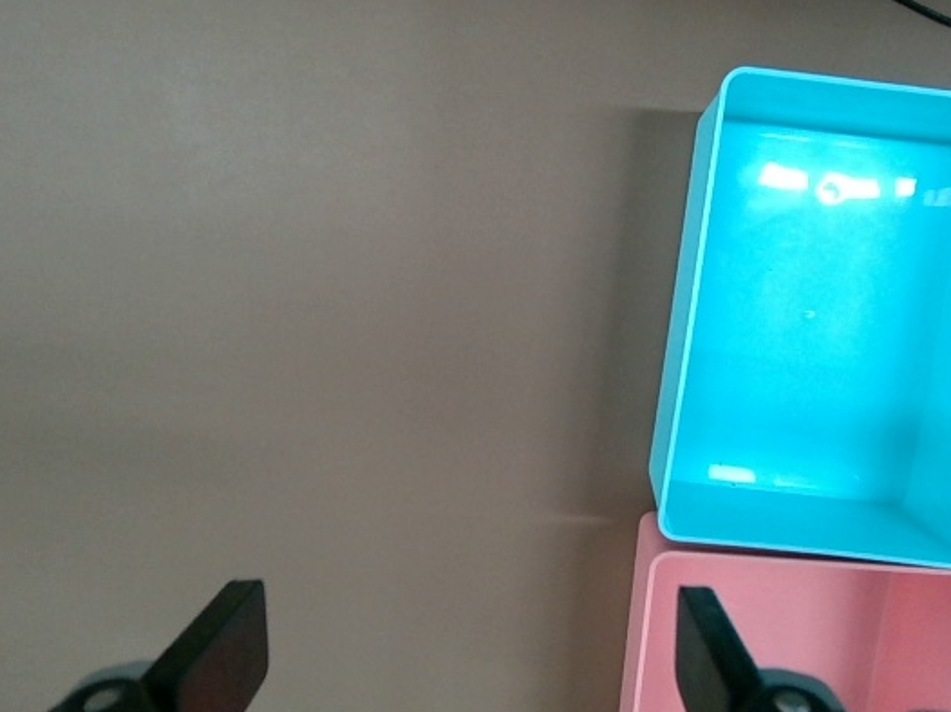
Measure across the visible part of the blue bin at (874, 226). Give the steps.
Physical size ≈ 32.4 cm
Edge pixels: (833, 553), (899, 86)
Size in pixels = √((899 − 833)² + (553 − 86)²) = 472 px
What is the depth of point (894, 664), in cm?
59.2
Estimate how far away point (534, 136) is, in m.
0.55
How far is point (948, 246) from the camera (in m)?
0.57
